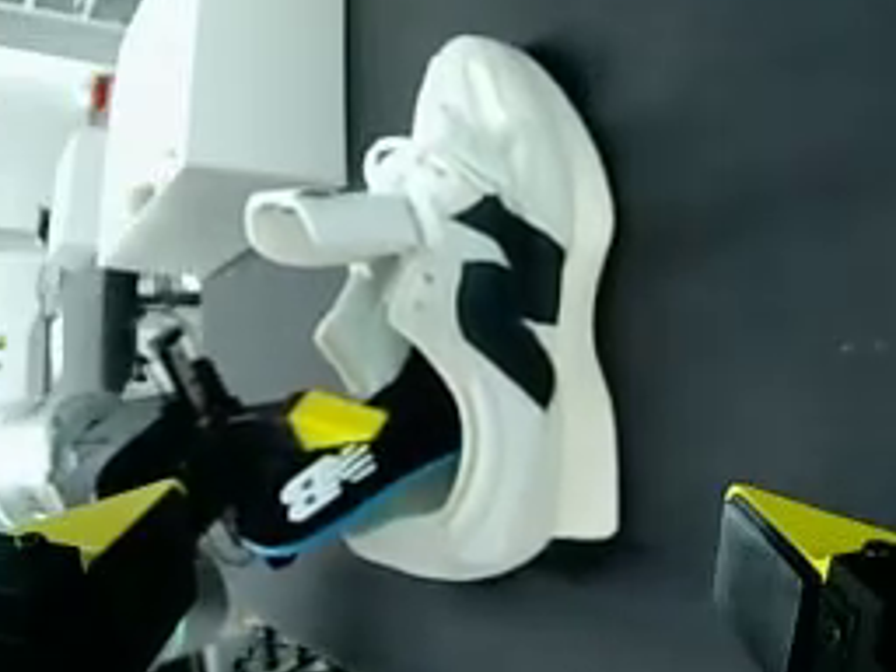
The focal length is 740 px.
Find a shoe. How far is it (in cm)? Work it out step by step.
Position in the image: (481, 278)
Edges: (405, 137), (538, 550)
Span in the image = √((538 − 405)² + (550 − 137)²) = 434 px
Physical span ≈ 21.1 cm
Depth = focal length × physical span / span in the image = 740 × 21.1 / 434 = 36.0 cm
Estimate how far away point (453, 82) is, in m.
0.400
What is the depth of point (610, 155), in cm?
37.7
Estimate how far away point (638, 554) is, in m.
0.330
